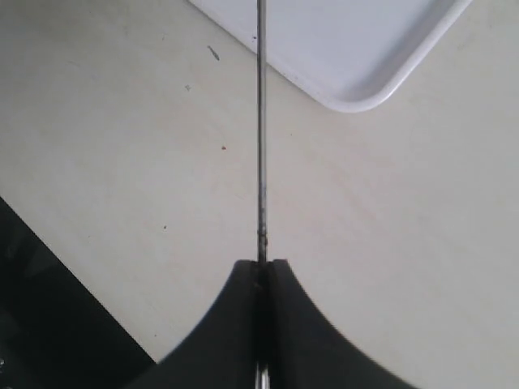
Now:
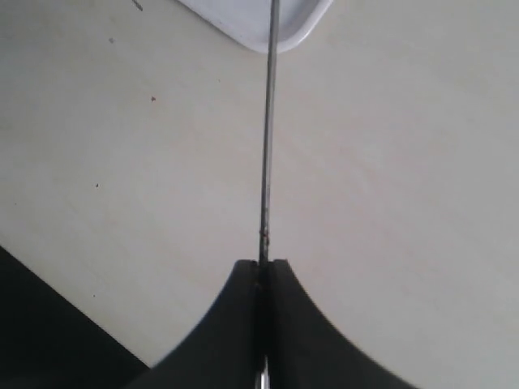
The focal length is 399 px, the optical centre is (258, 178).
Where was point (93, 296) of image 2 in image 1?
[153, 334]
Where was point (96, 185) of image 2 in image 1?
[164, 228]
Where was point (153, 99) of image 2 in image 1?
[224, 148]
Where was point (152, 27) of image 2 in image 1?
[228, 78]
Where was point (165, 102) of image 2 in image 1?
[235, 152]
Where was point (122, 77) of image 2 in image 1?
[195, 124]
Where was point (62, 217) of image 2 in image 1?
[130, 253]
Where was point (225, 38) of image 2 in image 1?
[299, 93]
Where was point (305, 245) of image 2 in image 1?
[370, 316]
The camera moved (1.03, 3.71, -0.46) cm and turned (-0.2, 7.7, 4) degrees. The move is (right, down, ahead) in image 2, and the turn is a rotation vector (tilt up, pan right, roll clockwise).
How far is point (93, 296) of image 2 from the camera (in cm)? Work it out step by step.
Match in image 1: (153, 334)
Lens distortion: small
Corrected for the turn = (153, 334) rotated by (0.2, -7.7, -4) degrees = (105, 348)
Parallax in y = 348 - 296 = 52 px
Pixels from centre = 348 - 178 = 170 px
Depth = (focal length * move down - pixels from centre * move ahead) / parallax = (399 * 3.71 - 170 * (-0.46)) / 52 = (1480.29 - (-78.2)) / 52 = 1558.49 / 52 = 30.0 cm
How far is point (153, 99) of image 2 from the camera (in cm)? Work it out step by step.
Match in image 1: (224, 148)
Lens distortion: small
Corrected for the turn = (224, 148) rotated by (0.2, -7.7, -4) degrees = (167, 150)
Parallax in y = 150 - 99 = 51 px
Pixels from centre = 150 - 178 = -28 px
Depth = (focal length * move down - pixels from centre * move ahead) / parallax = (399 * 3.71 - (-28) * (-0.46)) / 51 = (1480.29 - 12.88) / 51 = 1467.41 / 51 = 28.8 cm
